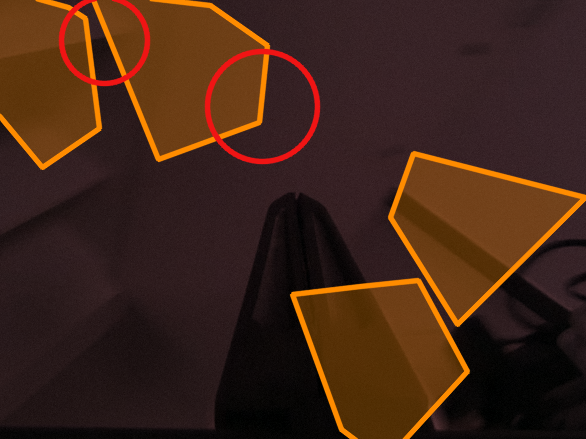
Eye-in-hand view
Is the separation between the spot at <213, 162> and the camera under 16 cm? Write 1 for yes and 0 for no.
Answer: 0
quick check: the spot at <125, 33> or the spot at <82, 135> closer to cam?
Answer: the spot at <125, 33>
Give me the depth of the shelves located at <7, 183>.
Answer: 31 cm
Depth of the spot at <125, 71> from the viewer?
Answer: 31 cm
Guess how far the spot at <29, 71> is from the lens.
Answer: 35 cm
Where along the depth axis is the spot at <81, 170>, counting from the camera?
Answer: 35 cm
